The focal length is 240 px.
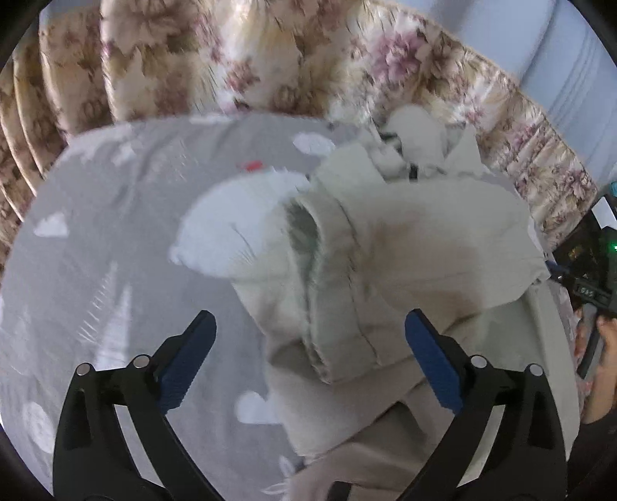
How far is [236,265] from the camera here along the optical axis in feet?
0.622

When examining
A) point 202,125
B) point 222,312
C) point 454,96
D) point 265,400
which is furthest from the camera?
point 454,96

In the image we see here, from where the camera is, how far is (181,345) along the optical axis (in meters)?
0.075

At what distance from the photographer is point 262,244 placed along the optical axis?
0.206 m

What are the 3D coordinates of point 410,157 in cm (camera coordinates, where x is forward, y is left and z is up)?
(25.4, -12.3, 10.8)

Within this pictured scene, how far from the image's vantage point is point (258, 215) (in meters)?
0.221

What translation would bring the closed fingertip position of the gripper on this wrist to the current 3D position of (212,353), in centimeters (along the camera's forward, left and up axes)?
(1.8, 6.8, -4.1)

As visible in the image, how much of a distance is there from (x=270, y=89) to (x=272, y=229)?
25.1 centimetres

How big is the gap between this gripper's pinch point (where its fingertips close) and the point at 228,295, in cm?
7.5

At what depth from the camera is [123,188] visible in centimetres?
20.3

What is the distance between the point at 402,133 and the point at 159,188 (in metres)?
0.292

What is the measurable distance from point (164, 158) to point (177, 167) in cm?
3.0

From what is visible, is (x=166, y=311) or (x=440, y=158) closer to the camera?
(x=166, y=311)

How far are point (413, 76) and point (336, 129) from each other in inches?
7.74

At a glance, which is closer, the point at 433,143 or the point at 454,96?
the point at 433,143

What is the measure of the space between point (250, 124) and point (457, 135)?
31.8cm

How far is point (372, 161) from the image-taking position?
8.64 inches

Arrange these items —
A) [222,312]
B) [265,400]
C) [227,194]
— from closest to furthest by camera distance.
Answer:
[265,400] < [222,312] < [227,194]

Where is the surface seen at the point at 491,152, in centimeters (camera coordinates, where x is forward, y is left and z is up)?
(49.2, -52.8, 27.3)

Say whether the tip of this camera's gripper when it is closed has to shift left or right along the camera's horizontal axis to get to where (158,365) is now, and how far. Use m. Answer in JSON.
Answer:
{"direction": "left", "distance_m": 0.050}

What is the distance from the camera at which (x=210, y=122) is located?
0.294 metres

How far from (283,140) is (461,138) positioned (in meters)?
0.270

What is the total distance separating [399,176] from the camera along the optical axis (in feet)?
0.761

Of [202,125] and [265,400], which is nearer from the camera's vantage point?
[265,400]

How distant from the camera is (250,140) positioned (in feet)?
0.930

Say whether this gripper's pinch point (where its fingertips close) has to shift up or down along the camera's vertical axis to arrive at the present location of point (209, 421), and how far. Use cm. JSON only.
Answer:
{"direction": "down", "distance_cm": 8.5}

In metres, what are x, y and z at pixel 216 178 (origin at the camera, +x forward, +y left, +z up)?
(0.236, 0.098, 0.074)
